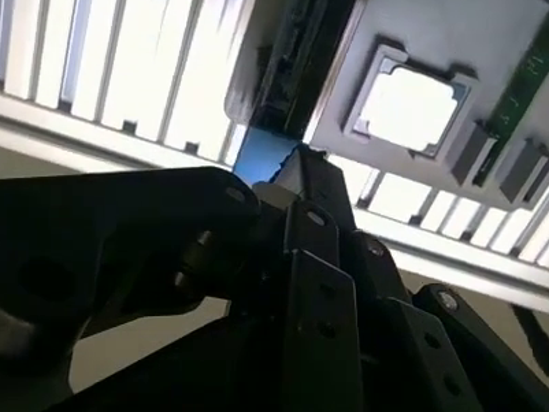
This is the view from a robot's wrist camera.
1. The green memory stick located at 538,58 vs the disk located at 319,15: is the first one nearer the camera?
nope
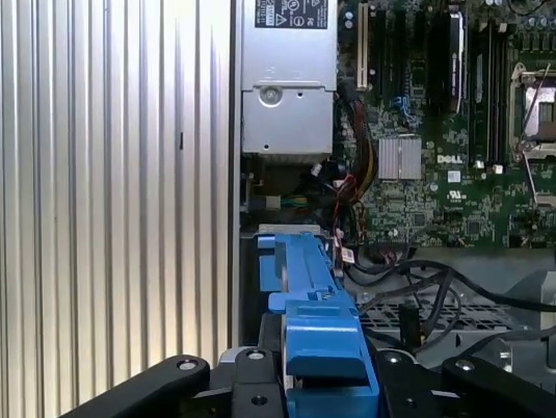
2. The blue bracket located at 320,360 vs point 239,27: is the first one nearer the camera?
yep
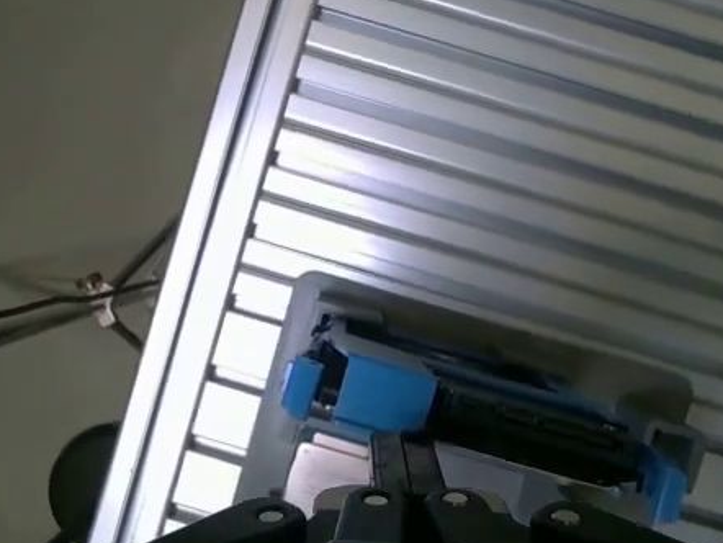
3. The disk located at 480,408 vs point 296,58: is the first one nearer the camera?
yep
